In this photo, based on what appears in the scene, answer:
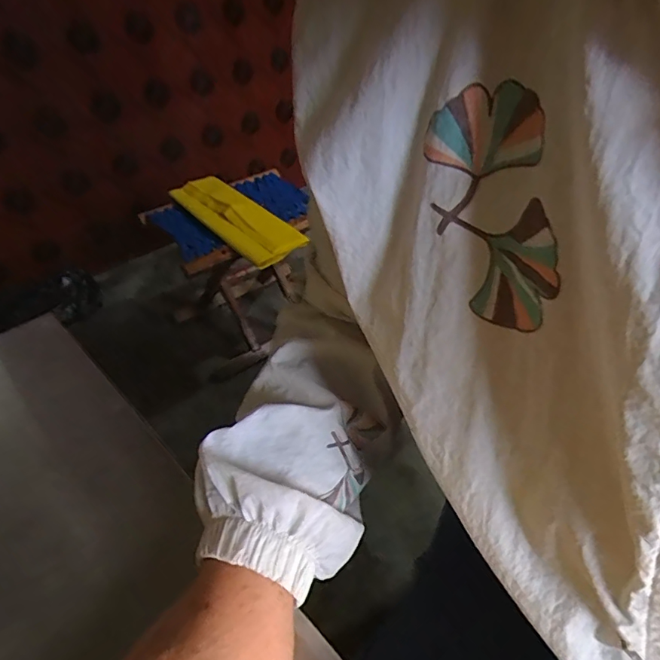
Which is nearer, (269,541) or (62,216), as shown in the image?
(269,541)

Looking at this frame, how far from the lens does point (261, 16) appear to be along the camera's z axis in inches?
44.77

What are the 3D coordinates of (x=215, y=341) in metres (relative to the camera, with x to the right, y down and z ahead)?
(-0.238, 0.024, 0.993)

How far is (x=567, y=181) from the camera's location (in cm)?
13.3

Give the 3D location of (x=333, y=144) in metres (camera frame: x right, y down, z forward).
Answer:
(0.001, -0.067, 0.172)

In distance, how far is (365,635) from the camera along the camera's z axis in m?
0.318

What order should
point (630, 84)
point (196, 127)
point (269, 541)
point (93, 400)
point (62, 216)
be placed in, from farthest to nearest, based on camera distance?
point (196, 127), point (62, 216), point (93, 400), point (269, 541), point (630, 84)

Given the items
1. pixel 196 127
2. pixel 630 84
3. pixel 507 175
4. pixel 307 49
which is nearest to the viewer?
pixel 630 84

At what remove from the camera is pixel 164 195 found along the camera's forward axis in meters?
1.084

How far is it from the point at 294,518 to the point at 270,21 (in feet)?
4.181

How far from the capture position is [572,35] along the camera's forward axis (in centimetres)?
12.2

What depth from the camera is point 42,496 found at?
32.2cm

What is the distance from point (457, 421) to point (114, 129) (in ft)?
2.745

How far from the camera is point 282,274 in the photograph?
1.122 meters

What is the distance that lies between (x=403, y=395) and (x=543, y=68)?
0.403 ft

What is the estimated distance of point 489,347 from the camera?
170 millimetres

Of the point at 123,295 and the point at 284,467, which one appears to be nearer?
the point at 284,467

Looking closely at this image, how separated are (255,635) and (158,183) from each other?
3.249 ft

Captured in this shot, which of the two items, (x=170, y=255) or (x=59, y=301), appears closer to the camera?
(x=59, y=301)

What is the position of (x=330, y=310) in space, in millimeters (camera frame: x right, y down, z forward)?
(0, -12, 303)

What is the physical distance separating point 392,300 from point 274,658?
16.5 cm

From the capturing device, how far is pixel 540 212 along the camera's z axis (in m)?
0.143

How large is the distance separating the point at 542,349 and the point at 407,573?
0.252m
